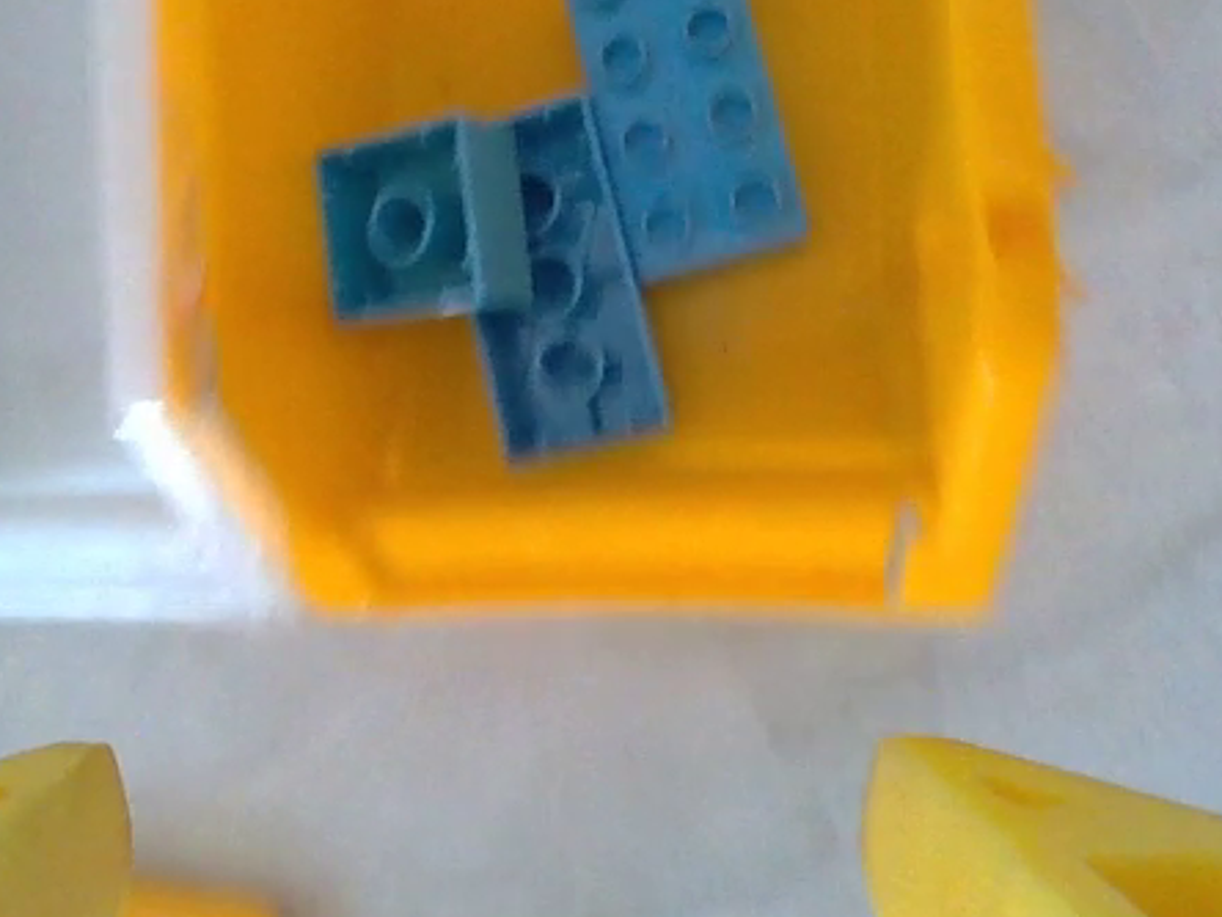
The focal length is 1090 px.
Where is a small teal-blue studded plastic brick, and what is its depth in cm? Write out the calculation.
Location: (697, 158)
Opposite edges: (597, 118), (767, 72)
Apparent size = √((767 − 597)² + (118 − 72)²) = 176 px
Physical size ≈ 3.1 cm
Depth = focal length × physical size / apparent size = 1090 × 3.1 / 176 = 19.2 cm
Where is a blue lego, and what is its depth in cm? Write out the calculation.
Location: (422, 213)
Opposite edges: (327, 231), (522, 209)
Apparent size = √((522 − 327)² + (231 − 209)²) = 196 px
Physical size ≈ 3.5 cm
Depth = focal length × physical size / apparent size = 1090 × 3.5 / 196 = 19.5 cm
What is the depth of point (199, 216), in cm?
16.0
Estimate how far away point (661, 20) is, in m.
0.20
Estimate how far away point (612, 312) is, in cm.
19.7
